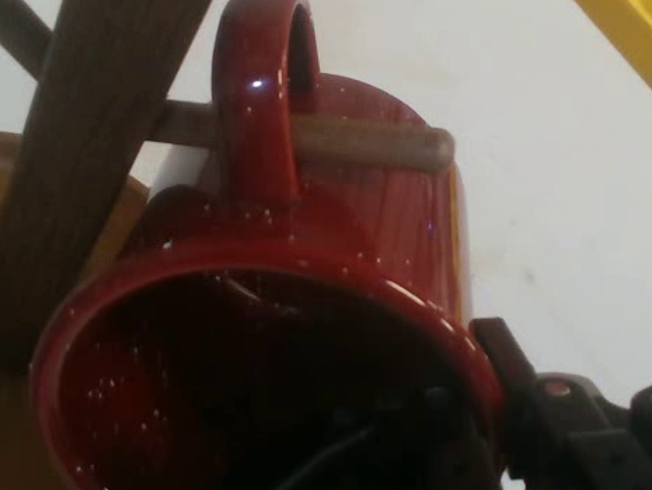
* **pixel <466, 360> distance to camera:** 14.2cm.
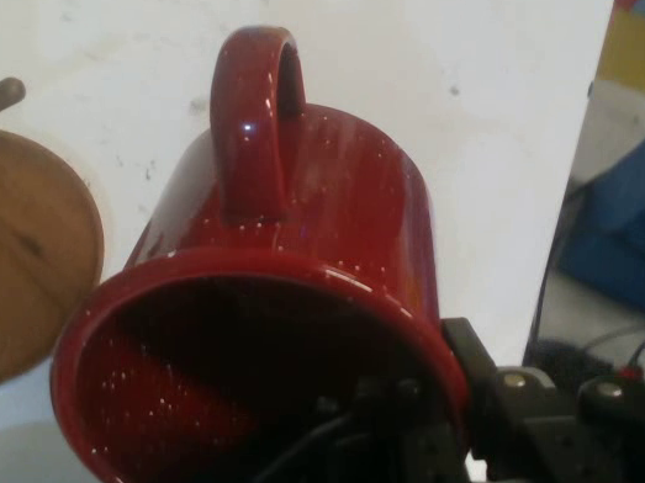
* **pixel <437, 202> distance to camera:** 46.5cm.
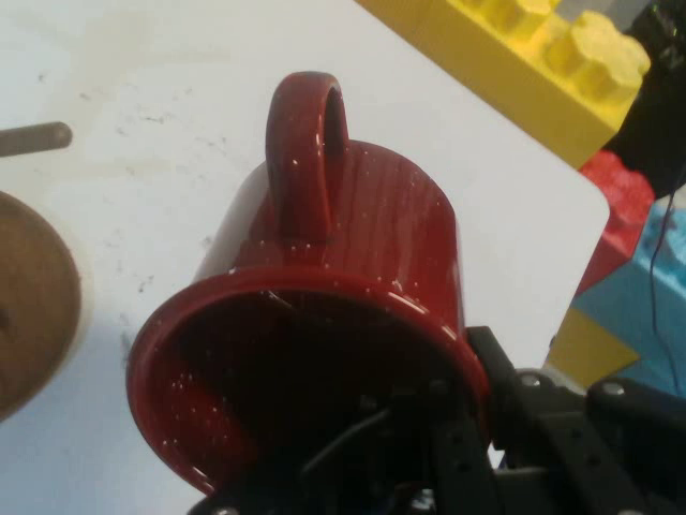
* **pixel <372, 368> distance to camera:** 21.7cm.
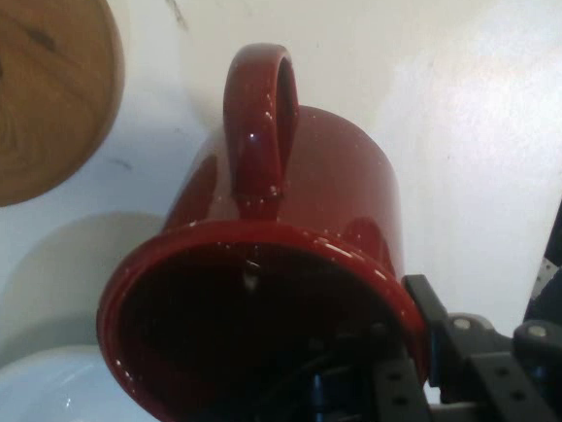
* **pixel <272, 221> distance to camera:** 13.2cm.
